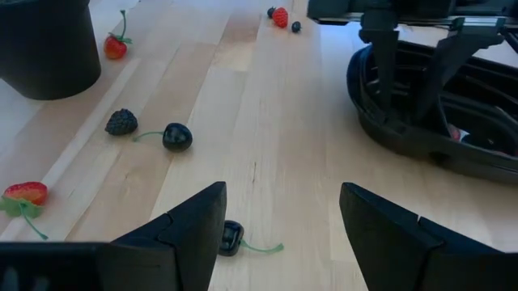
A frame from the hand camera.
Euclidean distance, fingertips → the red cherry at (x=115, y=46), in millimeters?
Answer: 292 millimeters in a straight line.
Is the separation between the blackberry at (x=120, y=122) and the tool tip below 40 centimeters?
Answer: Yep
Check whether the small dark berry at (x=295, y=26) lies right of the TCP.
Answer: Yep
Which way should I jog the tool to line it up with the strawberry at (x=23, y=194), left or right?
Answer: Left, as far as I can tell.
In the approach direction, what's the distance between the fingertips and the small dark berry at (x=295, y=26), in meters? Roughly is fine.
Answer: About 0.32 meters along the axis.
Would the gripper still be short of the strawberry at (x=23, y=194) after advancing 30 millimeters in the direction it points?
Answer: Yep
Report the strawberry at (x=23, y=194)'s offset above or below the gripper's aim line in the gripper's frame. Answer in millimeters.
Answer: Move 37 millimeters down.
